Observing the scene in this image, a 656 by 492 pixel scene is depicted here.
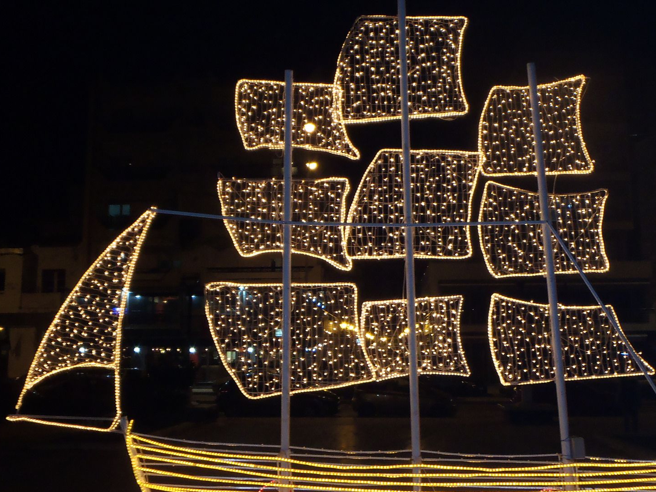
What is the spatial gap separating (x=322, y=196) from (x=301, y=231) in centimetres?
38

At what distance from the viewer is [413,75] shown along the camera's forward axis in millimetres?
6301

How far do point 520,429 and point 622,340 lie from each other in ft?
34.1

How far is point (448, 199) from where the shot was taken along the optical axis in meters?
6.22

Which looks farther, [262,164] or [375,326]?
[262,164]

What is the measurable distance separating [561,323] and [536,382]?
0.56 metres

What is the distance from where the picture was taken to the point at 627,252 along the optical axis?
93.0 feet

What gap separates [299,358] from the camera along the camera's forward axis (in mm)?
6012

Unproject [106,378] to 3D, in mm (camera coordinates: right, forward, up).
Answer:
(-5262, 16968, -3147)

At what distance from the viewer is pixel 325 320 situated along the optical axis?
239 inches

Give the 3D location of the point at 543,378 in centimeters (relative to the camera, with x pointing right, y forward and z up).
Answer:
(187, 607, -115)

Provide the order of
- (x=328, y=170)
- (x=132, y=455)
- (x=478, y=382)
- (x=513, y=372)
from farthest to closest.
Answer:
(x=478, y=382) > (x=328, y=170) > (x=513, y=372) > (x=132, y=455)

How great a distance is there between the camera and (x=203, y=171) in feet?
96.4

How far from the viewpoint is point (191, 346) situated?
27.4 metres

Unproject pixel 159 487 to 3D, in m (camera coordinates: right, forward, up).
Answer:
(-1.23, 5.21, -1.77)

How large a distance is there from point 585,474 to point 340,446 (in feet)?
28.7

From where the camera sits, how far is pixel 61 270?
2965 centimetres

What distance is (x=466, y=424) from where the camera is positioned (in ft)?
54.3

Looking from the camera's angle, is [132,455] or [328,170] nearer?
[132,455]

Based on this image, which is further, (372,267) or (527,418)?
(527,418)

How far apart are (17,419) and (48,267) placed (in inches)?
1020

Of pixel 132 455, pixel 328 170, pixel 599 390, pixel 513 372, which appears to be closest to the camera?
pixel 132 455

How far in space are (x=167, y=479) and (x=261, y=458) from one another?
209 inches
